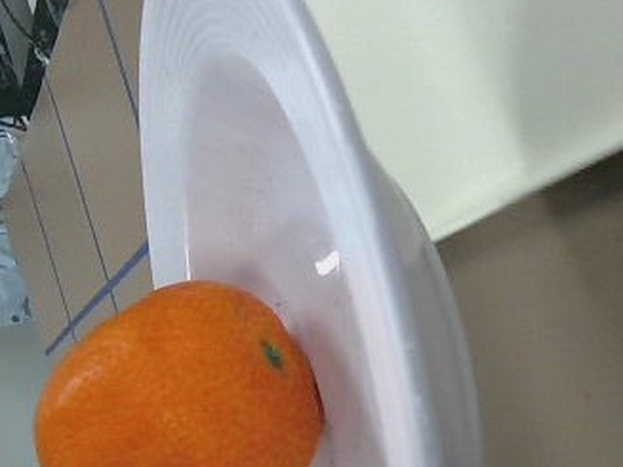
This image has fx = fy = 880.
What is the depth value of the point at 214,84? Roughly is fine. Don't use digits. Two hundred thirty-three millimetres
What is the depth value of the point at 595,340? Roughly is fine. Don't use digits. Three hundred seventeen millimetres
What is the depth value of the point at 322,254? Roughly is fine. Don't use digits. Two hundred thirty-seven millimetres
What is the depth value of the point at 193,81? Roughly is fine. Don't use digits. Two hundred thirty-eight millimetres
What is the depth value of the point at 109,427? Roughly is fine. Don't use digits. Two hundred two millimetres
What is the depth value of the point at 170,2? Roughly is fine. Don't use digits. Two hundred twenty-seven millimetres
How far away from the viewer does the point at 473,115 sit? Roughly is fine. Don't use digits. Three hundred fifty millimetres
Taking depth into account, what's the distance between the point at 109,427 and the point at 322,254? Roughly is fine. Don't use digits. Seventy-one millimetres
